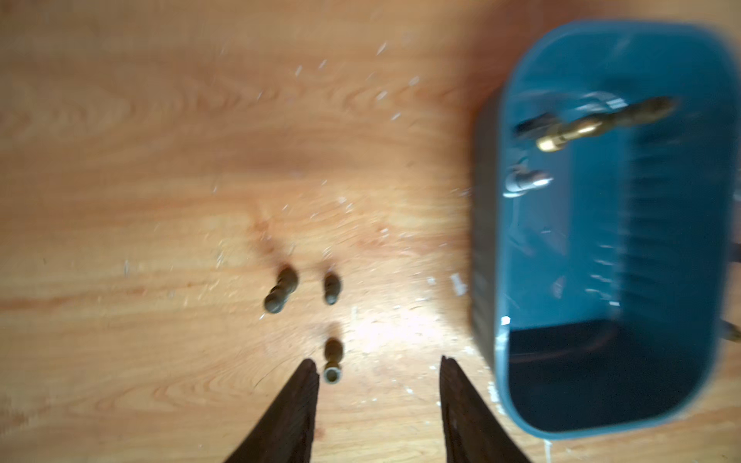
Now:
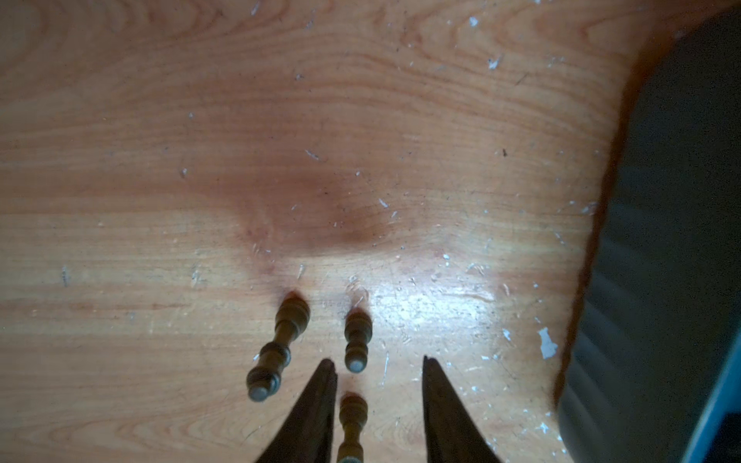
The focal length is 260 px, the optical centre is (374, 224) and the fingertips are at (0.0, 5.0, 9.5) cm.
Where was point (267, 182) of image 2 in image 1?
[268, 193]
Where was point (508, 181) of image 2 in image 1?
[414, 180]
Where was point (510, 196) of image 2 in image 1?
[417, 189]
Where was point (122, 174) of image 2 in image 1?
[173, 195]
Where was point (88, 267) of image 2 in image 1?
[143, 261]
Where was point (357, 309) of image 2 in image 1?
[330, 272]
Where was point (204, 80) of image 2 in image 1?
[229, 135]
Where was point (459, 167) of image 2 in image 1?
[385, 174]
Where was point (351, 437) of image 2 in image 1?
[333, 362]
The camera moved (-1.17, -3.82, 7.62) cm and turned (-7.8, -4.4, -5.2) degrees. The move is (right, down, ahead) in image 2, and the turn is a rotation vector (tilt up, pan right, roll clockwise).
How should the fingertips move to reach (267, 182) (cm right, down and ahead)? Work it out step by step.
Match in image 1: (268, 193)
Lens distortion: small
With the camera's turn undone = (268, 193) rotated by (7.8, 4.4, 5.2) degrees = (293, 149)
Parallax in y = 149 − 182 = -33 px
Pixels from centre = 149 − 224 = -75 px
Depth = (focal length × move down − pixels from centre × move ahead) ÷ parallax = (260 × (-3.82) − (-75) × 7.62) ÷ (-33) = (-993.2 − (-571.5)) ÷ (-33) = -421.7 ÷ (-33) = 12.8 cm
Right of the camera ≈ -5.3 cm
Down from the camera ≈ -1.9 cm
From the fingertips = (right, down, depth) − fingertips = (-5.3, -1.9, 12.8) − (0.0, 5.0, 9.5) = (-5.3, -6.9, 3.3) cm
Would closing now pinch that exact spot? no
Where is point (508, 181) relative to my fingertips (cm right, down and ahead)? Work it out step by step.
Match in image 1: (414, 180)
Lens distortion: small
With the camera's turn undone = (414, 180) rotated by (7.8, 4.4, 5.2) degrees = (442, 147)
Parallax in x = 442 − 508 = -66 px
Pixels from centre = 442 − 374 = 68 px
Depth = (focal length × move right − pixels from centre × move ahead) ÷ parallax = (260 × (-1.17) − 68 × 7.62) ÷ (-66) = (-304.2 − 518.16) ÷ (-66) = -822.36 ÷ (-66) = 12.5 cm
Right of the camera ≈ 6.4 cm
Down from the camera ≈ -1.9 cm
From the fingertips = (right, down, depth) − fingertips = (6.4, -1.9, 12.5) − (0.0, 5.0, 9.5) = (6.4, -6.9, 3.0) cm
Would closing now pinch that exact spot? no
